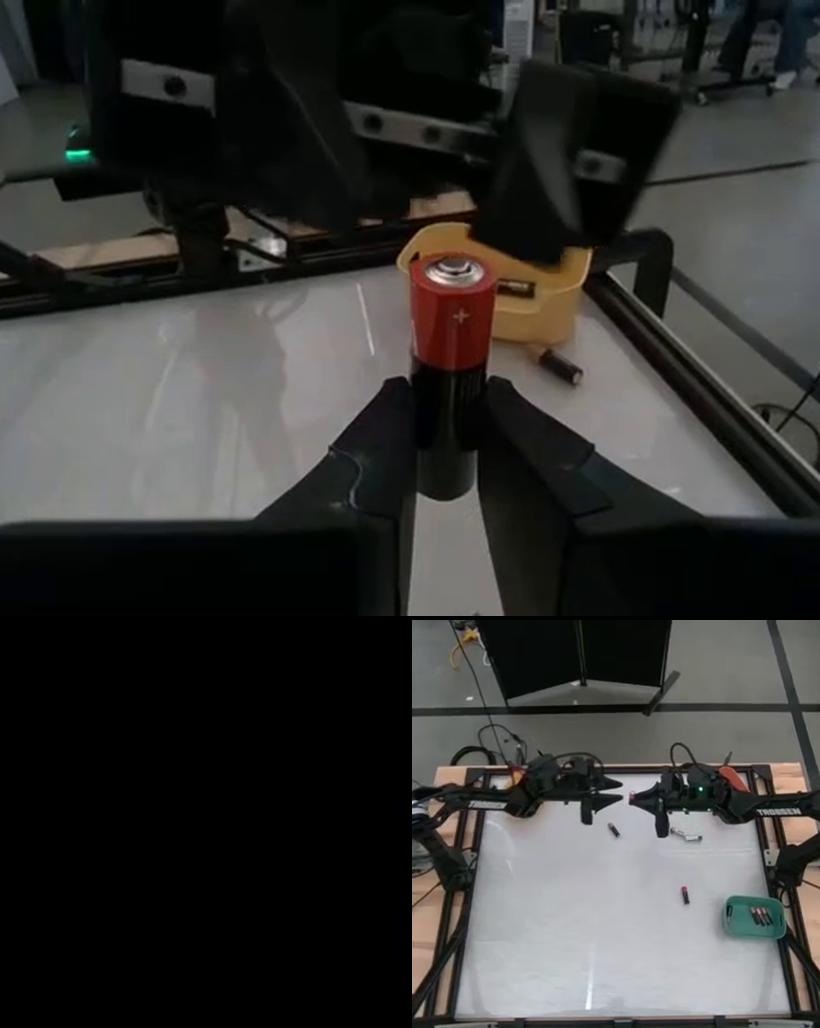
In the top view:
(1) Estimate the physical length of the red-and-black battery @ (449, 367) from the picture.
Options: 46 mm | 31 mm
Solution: 46 mm
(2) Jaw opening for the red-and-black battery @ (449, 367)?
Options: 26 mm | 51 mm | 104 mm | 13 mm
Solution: 13 mm
